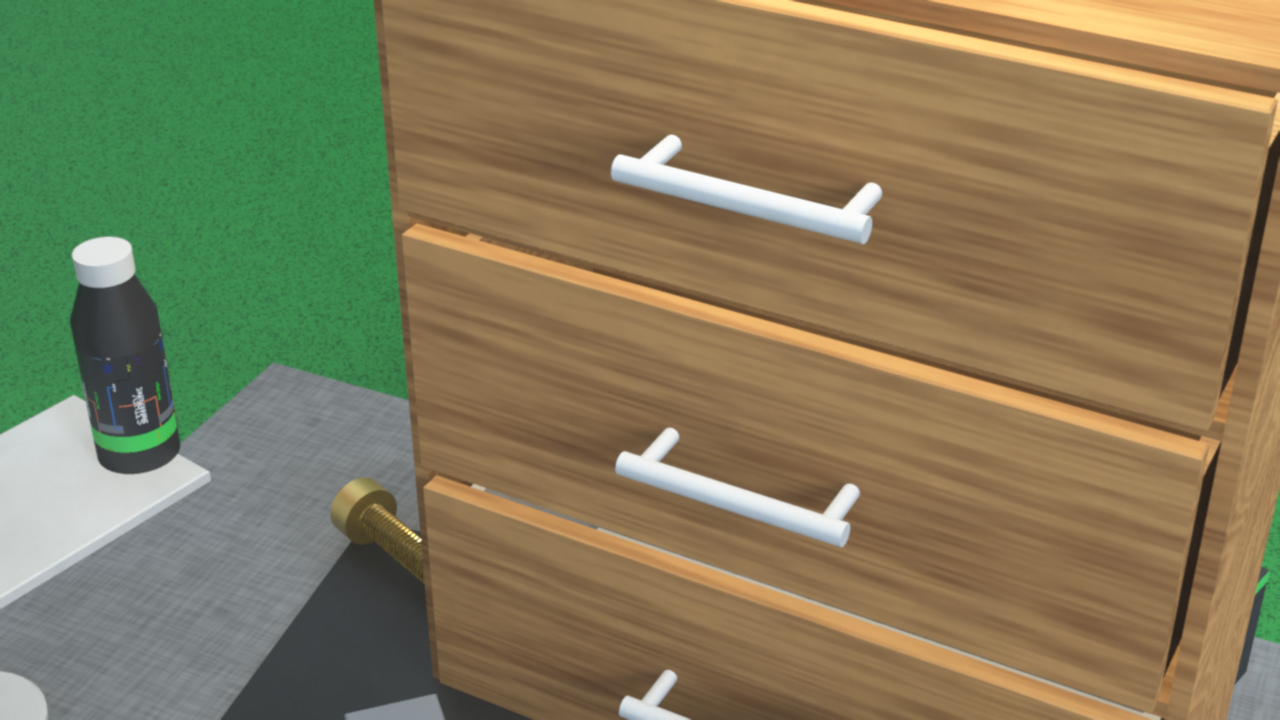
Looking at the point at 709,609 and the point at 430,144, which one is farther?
the point at 709,609

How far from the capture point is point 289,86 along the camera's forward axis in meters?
3.290

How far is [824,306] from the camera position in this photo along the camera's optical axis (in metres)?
0.796

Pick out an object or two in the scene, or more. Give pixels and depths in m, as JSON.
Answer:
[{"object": "bottle", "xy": [122, 361], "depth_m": 0.993}]

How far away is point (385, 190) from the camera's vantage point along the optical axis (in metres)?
2.968

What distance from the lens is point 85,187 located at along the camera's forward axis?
9.782 ft

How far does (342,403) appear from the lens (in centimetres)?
130.9

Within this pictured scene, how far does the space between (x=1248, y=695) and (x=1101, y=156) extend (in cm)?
48.0

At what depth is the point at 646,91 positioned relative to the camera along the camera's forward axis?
2.580 ft

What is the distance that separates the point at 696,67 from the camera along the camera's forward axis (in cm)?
76.8

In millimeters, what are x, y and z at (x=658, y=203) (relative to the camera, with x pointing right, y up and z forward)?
(8, 67, 812)

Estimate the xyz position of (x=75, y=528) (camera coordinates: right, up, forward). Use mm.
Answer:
(-297, -89, 993)

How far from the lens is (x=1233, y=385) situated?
2.406ft

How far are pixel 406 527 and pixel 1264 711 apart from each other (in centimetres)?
50.8

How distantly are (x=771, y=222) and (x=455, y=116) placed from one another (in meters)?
0.157

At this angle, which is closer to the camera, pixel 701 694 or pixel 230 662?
pixel 701 694

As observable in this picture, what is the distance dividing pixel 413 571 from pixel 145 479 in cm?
17.6
